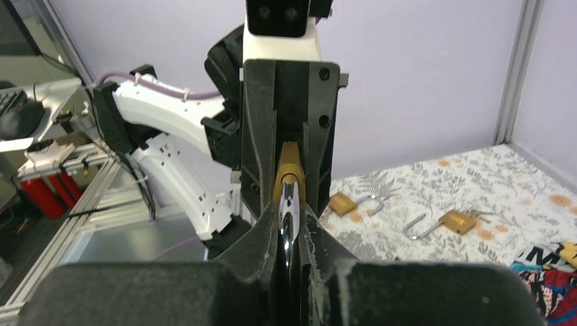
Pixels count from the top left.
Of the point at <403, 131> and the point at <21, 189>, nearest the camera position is the point at <403, 131>.
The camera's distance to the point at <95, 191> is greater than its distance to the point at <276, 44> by 824 mm.
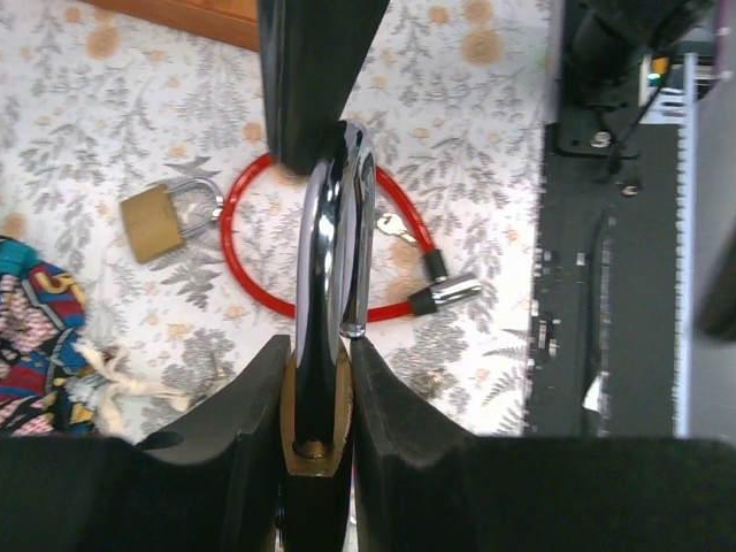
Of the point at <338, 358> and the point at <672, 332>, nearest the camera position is the point at <338, 358>.
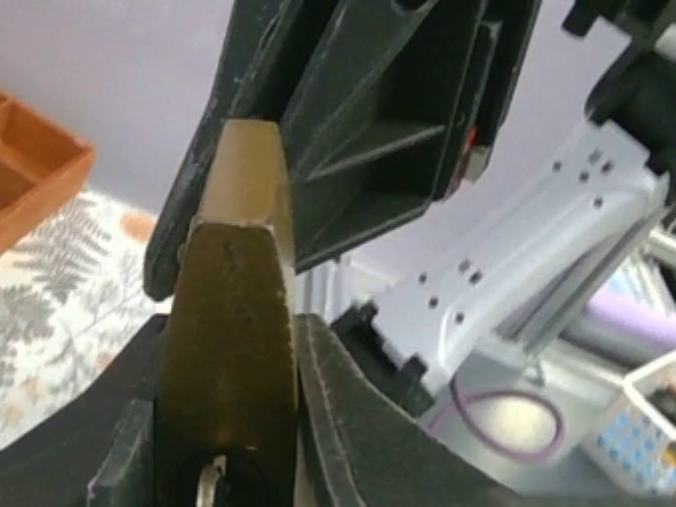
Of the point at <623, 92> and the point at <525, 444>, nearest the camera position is the point at <623, 92>.
